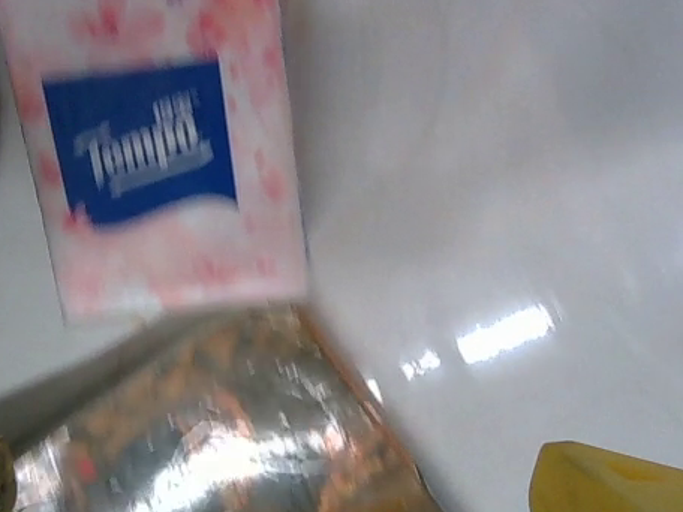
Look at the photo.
Estimate the sideways and vertical offset of the glossy book located at (193,473) from the gripper's line of sight. Give it in cm. Answer in a sentence. Answer: Before approaching the glossy book located at (193,473), the arm must first move 2.0 centimeters left and 4.6 centimeters down.
Robot, how far forward along the tool axis is the glossy book located at (193,473) from your fingertips in cm? Answer in a sentence. Answer: Projected onto the approach axis, the distance from the fingertips to the glossy book located at (193,473) comes to 4.2 centimeters.
